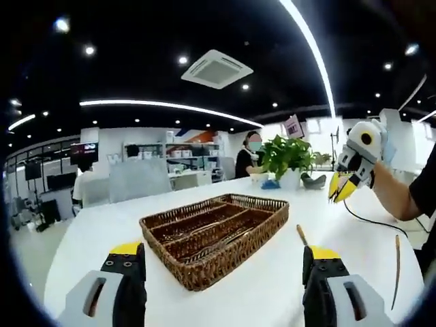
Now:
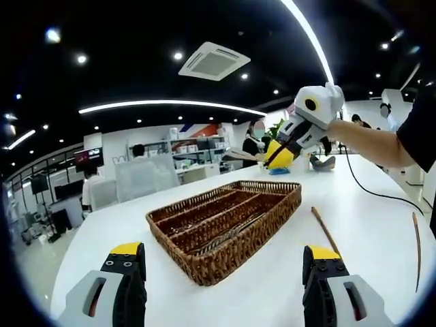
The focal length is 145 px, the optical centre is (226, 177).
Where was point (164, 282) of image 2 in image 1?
[156, 285]
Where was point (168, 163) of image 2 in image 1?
[162, 167]
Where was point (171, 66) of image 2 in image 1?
[174, 70]
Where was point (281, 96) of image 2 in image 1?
[279, 109]
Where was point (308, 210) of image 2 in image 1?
[293, 227]
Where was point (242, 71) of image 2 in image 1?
[244, 81]
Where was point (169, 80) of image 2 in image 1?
[170, 84]
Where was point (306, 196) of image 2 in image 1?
[292, 214]
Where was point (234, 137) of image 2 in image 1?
[229, 147]
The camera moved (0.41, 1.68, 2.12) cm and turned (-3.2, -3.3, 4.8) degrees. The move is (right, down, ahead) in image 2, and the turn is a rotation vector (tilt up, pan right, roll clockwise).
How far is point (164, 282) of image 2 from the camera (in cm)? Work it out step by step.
Same point in image 1: (156, 285)
Lens distortion: too large to triangulate
Depth: about 15.2 cm
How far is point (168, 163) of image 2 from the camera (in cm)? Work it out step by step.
Same point in image 1: (162, 167)
Lens distortion: small
Corrected for the turn = (162, 167) rotated by (3.2, 3.3, -4.8) degrees = (171, 164)
Parallax in x = 171 - 168 = 3 px, too small to triangulate
Depth: about 100.1 cm
